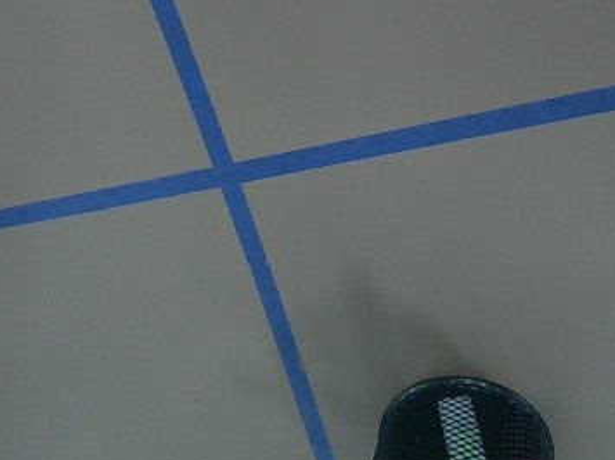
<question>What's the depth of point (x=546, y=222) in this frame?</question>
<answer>12.9 inches</answer>
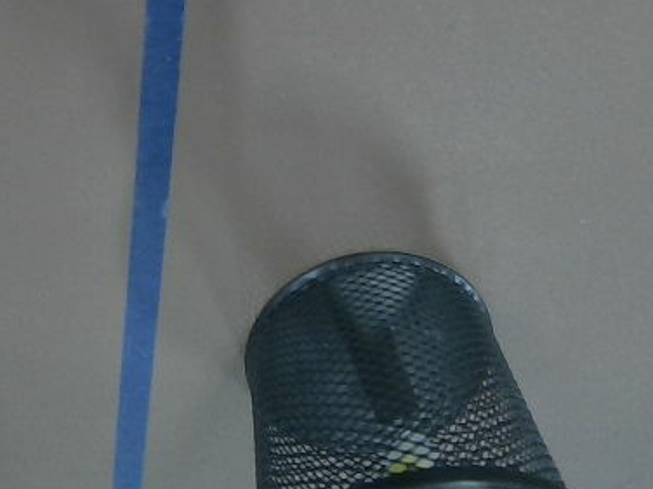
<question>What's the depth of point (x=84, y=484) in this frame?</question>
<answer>11.9 inches</answer>
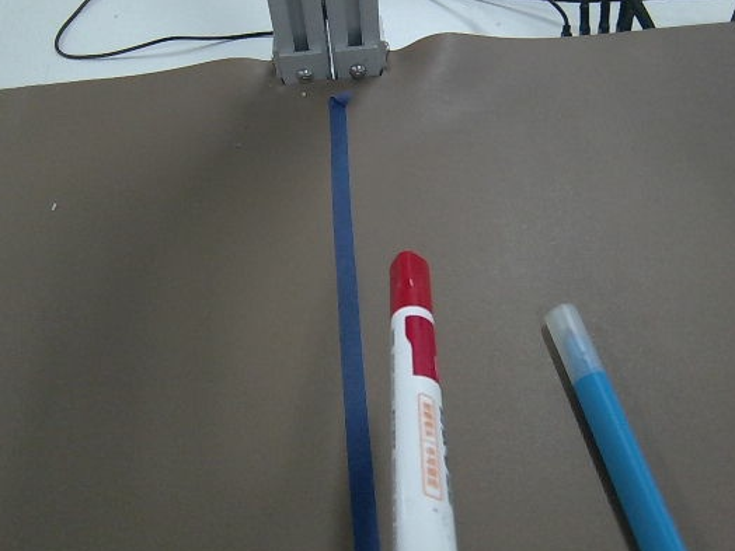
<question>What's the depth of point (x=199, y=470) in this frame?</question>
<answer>10.9 inches</answer>
